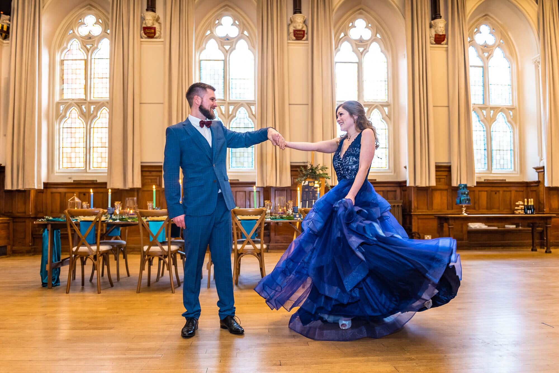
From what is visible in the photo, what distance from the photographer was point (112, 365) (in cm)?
226

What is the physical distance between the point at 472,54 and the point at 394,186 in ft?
12.6

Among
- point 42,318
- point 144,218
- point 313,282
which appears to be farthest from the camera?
point 144,218

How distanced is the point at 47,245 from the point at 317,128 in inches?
209

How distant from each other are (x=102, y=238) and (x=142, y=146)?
2860 millimetres

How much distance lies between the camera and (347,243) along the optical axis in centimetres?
263

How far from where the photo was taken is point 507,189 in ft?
29.1

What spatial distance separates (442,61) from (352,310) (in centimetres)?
761

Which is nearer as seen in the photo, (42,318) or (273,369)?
(273,369)

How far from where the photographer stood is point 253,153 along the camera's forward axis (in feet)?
29.2

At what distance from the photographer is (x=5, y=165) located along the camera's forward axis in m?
7.80

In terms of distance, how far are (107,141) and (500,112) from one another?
928cm

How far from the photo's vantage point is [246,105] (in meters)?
8.96

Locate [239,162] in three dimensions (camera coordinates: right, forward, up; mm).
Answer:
(-913, 8867, 541)

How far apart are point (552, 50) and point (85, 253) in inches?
393

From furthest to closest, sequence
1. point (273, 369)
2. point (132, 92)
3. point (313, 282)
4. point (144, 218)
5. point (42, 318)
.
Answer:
1. point (132, 92)
2. point (144, 218)
3. point (42, 318)
4. point (313, 282)
5. point (273, 369)

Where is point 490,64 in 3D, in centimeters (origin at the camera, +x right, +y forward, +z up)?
(510, 944, 295)

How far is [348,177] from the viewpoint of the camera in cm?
295

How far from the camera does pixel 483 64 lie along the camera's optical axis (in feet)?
30.9

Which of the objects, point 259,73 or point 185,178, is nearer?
point 185,178

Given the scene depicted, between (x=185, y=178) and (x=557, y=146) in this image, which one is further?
(x=557, y=146)

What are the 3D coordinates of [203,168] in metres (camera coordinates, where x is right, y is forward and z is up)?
(-0.54, 2.78, 0.13)

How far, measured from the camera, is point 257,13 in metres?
8.31
